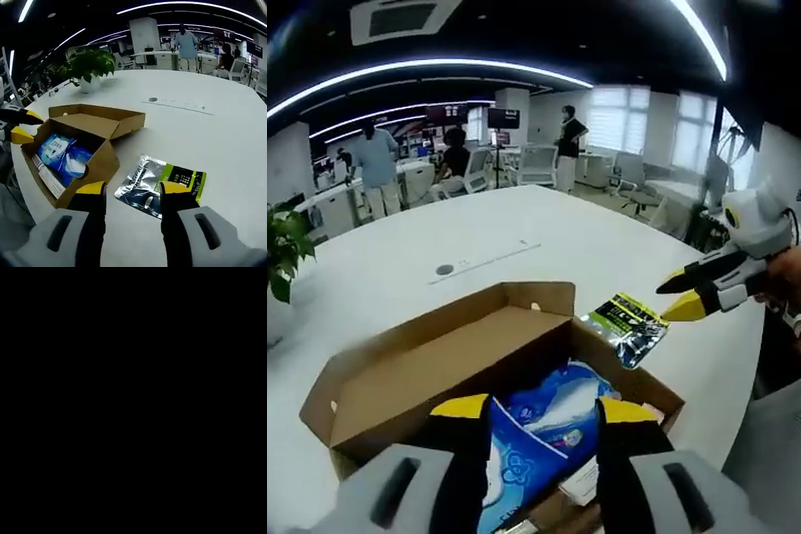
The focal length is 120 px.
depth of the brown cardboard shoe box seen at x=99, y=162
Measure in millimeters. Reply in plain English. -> Roughly 197 mm.
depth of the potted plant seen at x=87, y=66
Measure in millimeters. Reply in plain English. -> Roughly 549 mm.
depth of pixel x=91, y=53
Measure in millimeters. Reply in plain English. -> Roughly 523 mm.
